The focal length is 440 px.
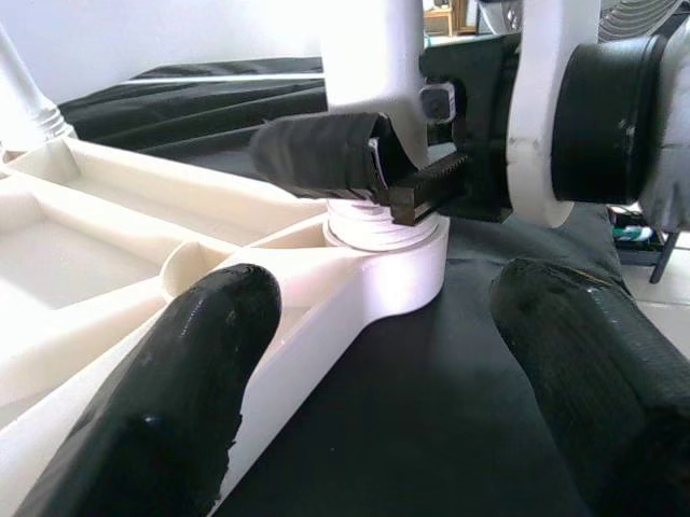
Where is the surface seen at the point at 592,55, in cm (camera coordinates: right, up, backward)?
(6.1, 5.1, -11.1)

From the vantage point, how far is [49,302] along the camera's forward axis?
0.232m

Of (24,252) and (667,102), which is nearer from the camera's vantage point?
(667,102)

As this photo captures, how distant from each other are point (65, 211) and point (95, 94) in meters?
0.388

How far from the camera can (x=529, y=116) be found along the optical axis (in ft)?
0.373

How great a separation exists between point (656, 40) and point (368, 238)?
10.7cm

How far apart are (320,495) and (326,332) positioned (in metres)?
0.056

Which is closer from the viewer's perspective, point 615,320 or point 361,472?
point 615,320

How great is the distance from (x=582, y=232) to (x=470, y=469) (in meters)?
0.161

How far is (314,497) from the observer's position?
0.467ft

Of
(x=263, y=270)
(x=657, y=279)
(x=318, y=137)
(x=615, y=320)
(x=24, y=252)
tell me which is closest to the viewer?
(x=615, y=320)

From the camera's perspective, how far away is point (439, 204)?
127 mm

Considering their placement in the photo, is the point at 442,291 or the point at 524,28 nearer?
the point at 524,28

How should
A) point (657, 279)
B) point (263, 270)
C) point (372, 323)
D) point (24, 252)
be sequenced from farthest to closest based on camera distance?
point (657, 279), point (24, 252), point (372, 323), point (263, 270)

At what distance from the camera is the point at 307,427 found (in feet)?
0.536

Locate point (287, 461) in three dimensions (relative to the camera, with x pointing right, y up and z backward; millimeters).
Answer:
(-22, -71, -153)

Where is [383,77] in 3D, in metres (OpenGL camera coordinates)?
(0.010, 0.056, -0.138)

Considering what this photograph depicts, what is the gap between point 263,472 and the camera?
0.492ft

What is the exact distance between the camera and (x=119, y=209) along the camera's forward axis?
0.822ft

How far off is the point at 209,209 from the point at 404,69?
164 mm

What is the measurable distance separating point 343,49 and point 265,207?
0.111m

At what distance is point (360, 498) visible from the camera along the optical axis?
0.140 meters

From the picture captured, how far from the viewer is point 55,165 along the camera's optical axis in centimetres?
34.3
